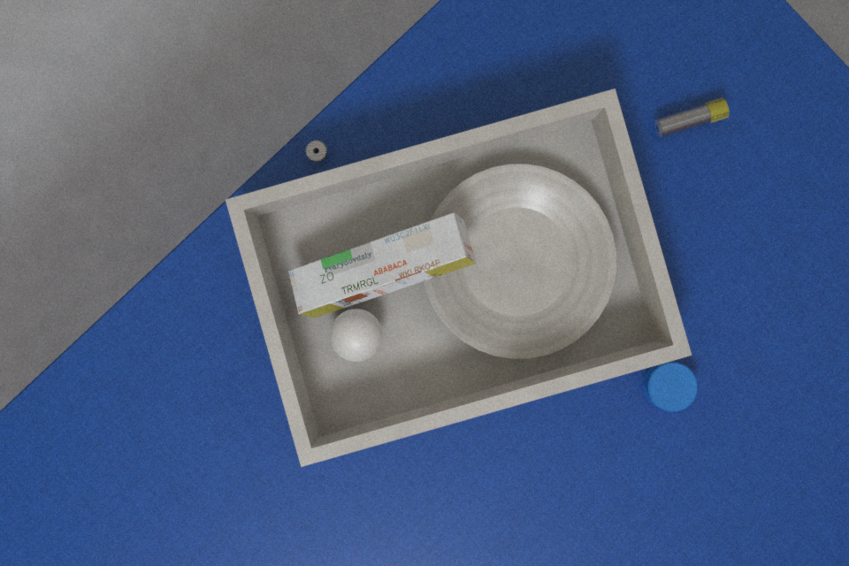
Between the gear seen at 319,155 and the ball seen at 355,335, what's the distance in cm? Format: JSON
Answer: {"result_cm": 18.8}
Range to the cylinder seen at 670,386 in cm? Format: JSON
Answer: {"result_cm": 93.7}
Depth to the spot at 577,336, please. (in cm) Format: JSON
Answer: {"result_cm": 93.5}
How far does the spot at 437,149 lie from the point of view of this shot in cm? Format: JSON
Answer: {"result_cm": 88.7}
Give me the direct distance from the cylinder seen at 670,386 to the box seen at 382,266. (in cm) Format: JSON
Answer: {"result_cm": 31.0}
